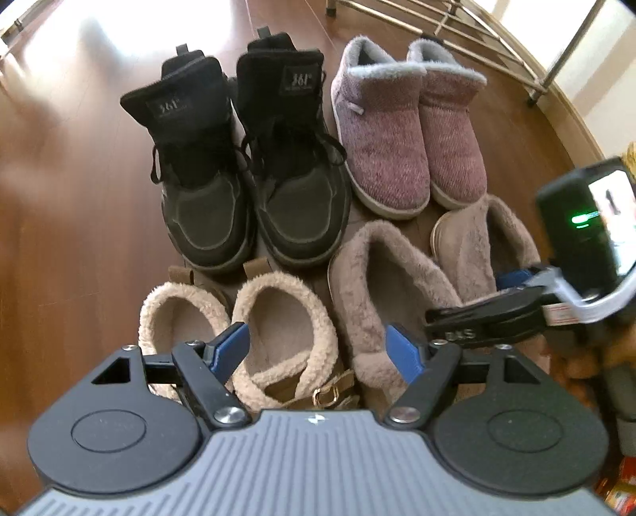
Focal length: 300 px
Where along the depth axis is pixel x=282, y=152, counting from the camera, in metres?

0.271 metres.

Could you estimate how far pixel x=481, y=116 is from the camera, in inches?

16.5 inches.

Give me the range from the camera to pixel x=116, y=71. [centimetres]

42.2 centimetres.

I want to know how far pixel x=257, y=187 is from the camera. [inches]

10.9 inches.

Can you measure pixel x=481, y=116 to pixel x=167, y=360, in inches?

21.7 inches.

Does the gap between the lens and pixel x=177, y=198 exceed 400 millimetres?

No.

